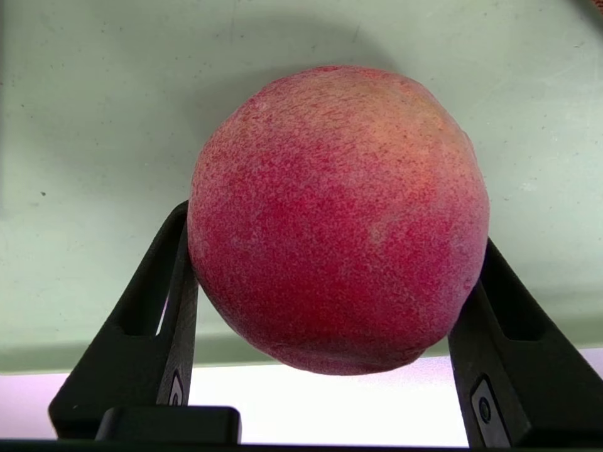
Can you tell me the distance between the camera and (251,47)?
11.7cm

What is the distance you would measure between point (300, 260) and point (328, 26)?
0.07 m

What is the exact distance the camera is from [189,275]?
97 mm

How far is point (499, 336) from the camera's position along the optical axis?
0.267ft

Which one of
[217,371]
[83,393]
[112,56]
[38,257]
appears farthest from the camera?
[217,371]

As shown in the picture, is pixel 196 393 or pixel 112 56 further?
pixel 196 393

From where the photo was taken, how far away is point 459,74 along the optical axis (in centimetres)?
11.9

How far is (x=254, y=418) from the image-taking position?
218 mm

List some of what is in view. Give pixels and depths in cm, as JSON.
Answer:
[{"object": "red peach", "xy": [338, 220], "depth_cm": 7.8}]

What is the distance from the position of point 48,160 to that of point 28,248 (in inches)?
1.77

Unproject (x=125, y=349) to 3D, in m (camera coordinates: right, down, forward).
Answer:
(-0.033, 0.023, 0.075)

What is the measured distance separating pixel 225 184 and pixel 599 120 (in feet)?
0.38

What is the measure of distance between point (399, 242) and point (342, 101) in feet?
0.10

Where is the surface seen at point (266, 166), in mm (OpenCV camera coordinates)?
(-7, -12, 80)

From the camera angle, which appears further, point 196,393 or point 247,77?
point 196,393

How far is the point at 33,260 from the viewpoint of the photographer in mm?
163

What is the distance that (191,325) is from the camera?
3.83 inches

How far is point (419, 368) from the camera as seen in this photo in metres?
0.19
